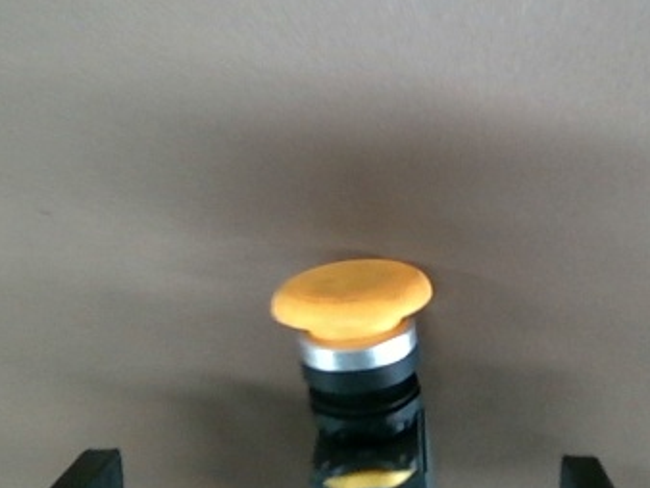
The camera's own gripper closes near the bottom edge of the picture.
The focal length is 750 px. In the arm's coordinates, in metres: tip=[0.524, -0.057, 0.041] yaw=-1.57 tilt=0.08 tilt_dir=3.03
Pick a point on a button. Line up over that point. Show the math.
Button: pixel (354, 392)
Going straight down, the gripper lands at: (351, 439)
Error right in the image ≈ 0.001 m
Error up in the image ≈ 0.011 m
Image right, in the arm's axes = (cos(yaw), sin(yaw)) = (cos(-1.57), sin(-1.57)) = (0.001, -1.000)
Image up, in the arm's axes = (-sin(yaw), cos(yaw)) = (1.000, 0.001)
Move = error right × image right + error up × image up = 0.001 × (0.001, -1.000) + 0.011 × (1.000, 0.001) = (0.011, -0.001) m
Target = tip + move = (0.524, -0.057) + (0.011, -0.001) = (0.535, -0.058) m
Distance to move = √(0.011² + (-0.001)²) = 0.011 m
Lined up to begin with (within 0.02 m)? 0.011 < 0.02, so yes
